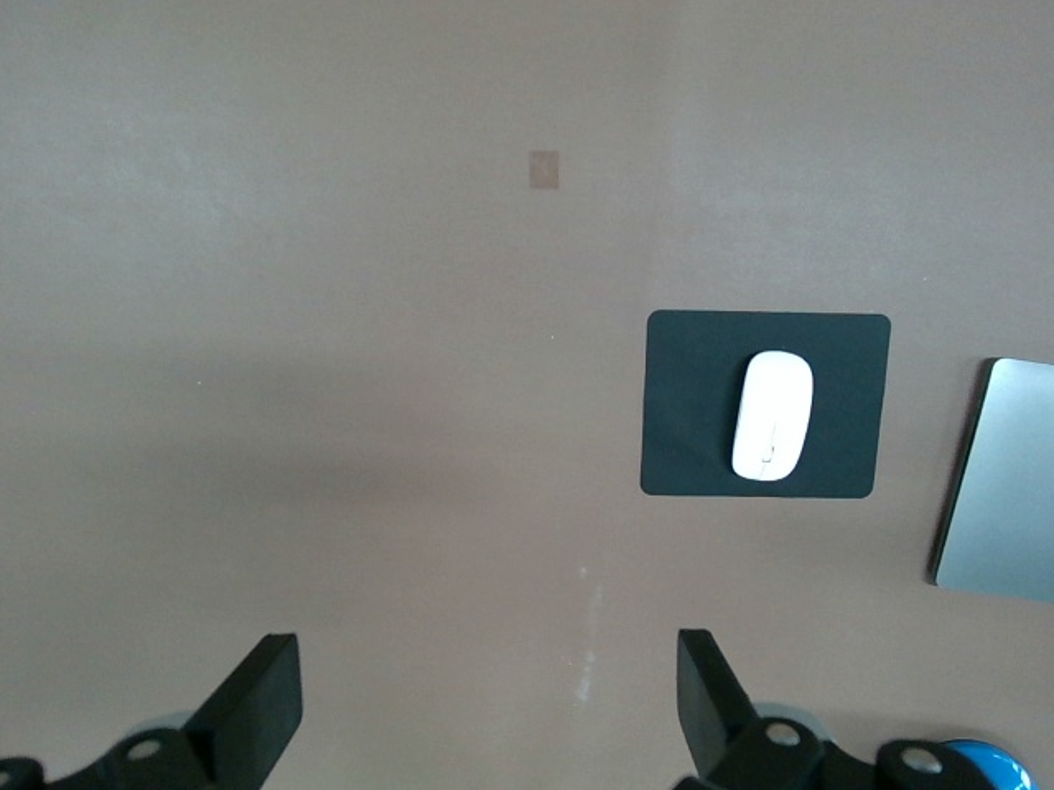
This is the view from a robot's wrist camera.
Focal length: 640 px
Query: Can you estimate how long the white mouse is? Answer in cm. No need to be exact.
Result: approx. 11 cm
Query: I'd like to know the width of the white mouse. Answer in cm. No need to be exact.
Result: approx. 6 cm
